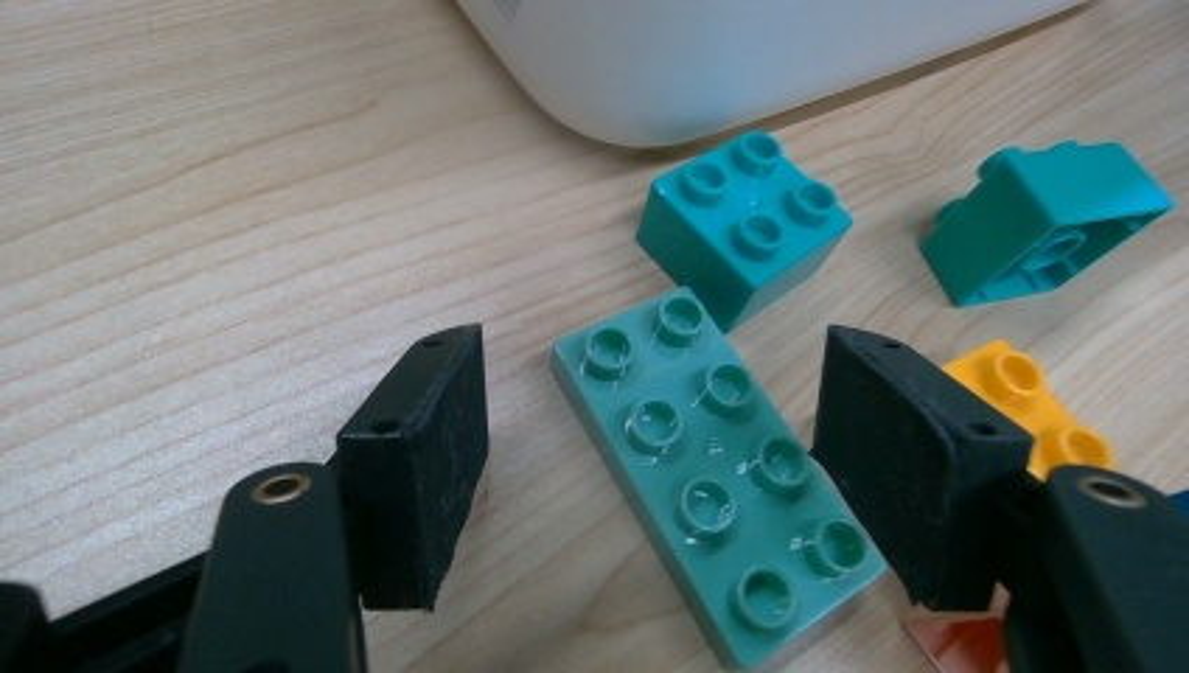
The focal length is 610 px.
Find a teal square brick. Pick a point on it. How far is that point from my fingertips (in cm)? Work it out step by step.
Where the fingertips would meet: pixel (647, 377), depth ≈ 11.4 cm
Teal square brick: pixel (761, 542), depth ≈ 10.1 cm
Forward = object depth - fingertip depth = 10.1 - 11.4 = -1.3 cm
Right of the fingertips ≈ 1.8 cm
Down from the fingertips ≈ 2.7 cm
Total distance = √(forward² + right² + down²) = √((-1.3)² + 1.8² + 2.7²) = 3.5 cm
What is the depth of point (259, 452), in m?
0.11
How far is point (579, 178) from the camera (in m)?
0.15
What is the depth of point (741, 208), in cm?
12.6
